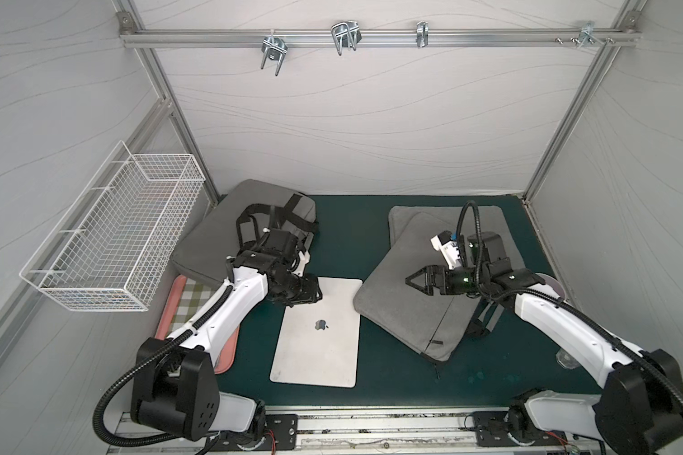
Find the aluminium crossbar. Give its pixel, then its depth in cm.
(129, 37), 77.9 cm
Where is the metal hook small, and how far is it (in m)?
(421, 37), 0.797 m
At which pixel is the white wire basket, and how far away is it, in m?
(112, 249), 0.697 m
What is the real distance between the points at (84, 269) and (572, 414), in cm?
91.8
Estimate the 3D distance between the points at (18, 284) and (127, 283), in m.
0.18
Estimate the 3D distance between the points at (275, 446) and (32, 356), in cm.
48.7
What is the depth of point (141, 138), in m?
0.82
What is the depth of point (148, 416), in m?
0.43
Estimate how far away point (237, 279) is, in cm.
55.9
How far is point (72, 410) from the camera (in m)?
0.64
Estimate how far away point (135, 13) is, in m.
0.79
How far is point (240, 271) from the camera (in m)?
0.58
